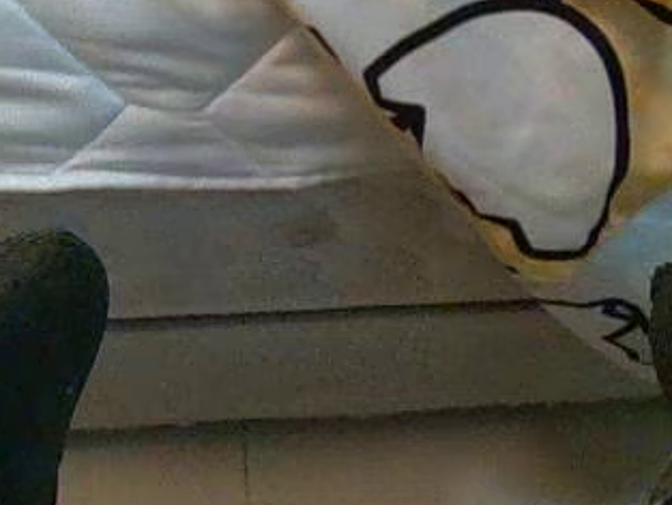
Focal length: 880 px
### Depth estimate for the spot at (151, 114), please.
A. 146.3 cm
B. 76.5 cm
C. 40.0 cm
C

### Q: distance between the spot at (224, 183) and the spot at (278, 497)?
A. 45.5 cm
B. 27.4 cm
A

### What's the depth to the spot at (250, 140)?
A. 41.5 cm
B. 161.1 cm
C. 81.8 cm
A

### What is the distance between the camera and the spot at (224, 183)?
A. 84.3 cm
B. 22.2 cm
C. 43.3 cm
C

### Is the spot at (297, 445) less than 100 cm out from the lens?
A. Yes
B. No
A

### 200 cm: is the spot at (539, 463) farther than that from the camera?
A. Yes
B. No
B

